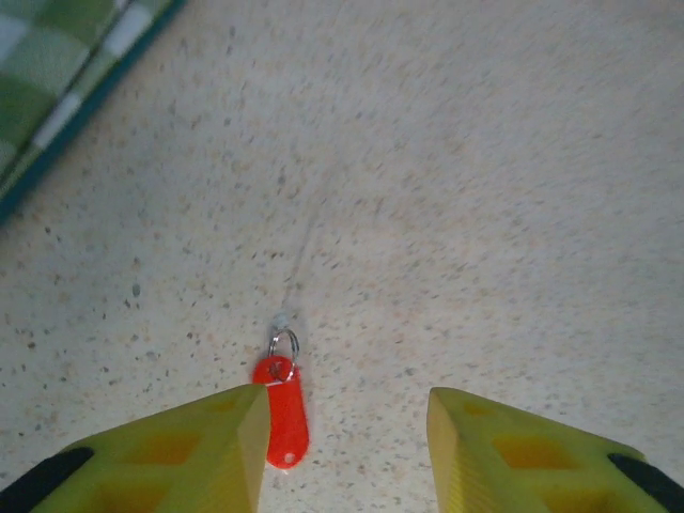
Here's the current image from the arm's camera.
From the lens, pixel x=362, y=173 is about 23.0 cm away.
Of pixel x=58, y=291 and pixel x=135, y=120, the more remote from the camera is pixel x=135, y=120.
Comparing pixel x=122, y=296 with pixel x=294, y=301, the nearer to the camera is pixel x=122, y=296.
The distance from the camera to pixel x=587, y=119 is 31.6 cm.
The distance from the camera to pixel x=293, y=110 comes out to 22.2 cm.
The direct distance between pixel x=587, y=119 and pixel x=58, y=291 works out to 35.8 cm.
